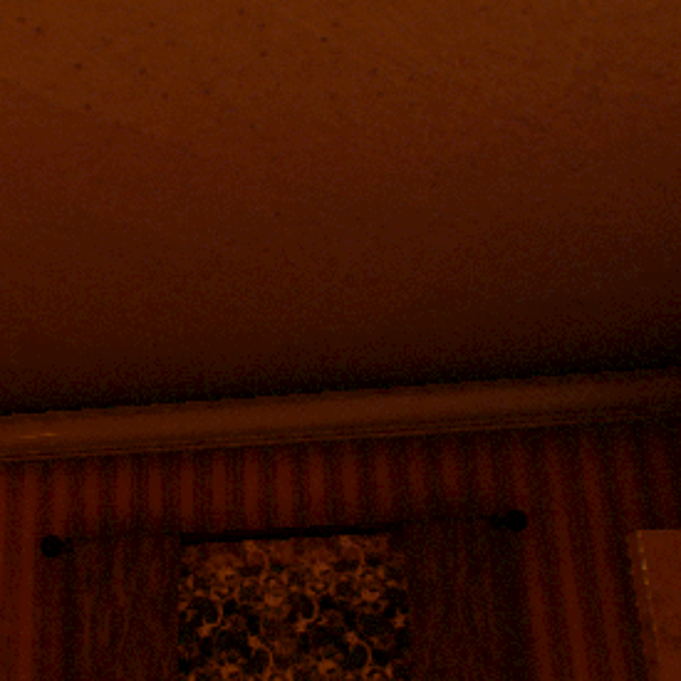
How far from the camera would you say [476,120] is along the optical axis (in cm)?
227

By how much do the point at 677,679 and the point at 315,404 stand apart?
199 centimetres

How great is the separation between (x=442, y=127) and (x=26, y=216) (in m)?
1.23

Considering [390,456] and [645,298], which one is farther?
[390,456]

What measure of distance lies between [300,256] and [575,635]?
2148 mm

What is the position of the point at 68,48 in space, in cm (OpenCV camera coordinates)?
(-63, -64, 188)

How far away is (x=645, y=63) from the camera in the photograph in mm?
2160

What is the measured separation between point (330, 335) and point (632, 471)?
1.64 m

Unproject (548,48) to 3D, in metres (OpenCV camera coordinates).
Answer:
(0.46, -0.64, 2.08)

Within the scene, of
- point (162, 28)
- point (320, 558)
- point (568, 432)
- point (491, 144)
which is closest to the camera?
point (162, 28)

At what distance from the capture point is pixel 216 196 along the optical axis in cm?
244

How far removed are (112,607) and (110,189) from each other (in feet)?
6.60

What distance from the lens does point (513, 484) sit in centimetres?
384

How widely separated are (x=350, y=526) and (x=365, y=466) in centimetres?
35

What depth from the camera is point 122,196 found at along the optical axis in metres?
2.38

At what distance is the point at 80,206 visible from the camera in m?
2.40

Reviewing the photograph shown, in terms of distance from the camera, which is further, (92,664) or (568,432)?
(568,432)

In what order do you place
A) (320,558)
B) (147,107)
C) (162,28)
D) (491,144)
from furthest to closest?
1. (320,558)
2. (491,144)
3. (147,107)
4. (162,28)

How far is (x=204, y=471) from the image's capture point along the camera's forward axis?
384 centimetres

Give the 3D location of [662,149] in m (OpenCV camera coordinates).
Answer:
(0.87, -0.49, 2.48)

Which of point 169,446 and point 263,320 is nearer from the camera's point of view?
point 263,320

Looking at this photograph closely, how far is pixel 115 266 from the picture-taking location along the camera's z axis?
8.91 feet

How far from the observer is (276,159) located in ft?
7.60
